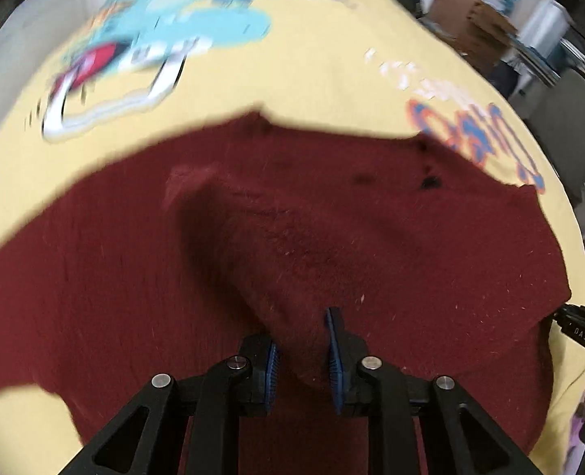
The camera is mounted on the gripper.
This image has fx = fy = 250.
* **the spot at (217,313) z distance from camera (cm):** 12.8
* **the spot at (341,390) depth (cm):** 6.4
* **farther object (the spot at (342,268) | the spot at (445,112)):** spot at (445,112)
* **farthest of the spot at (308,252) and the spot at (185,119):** spot at (185,119)
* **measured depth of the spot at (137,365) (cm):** 11.7
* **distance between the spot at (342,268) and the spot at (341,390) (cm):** 7.3
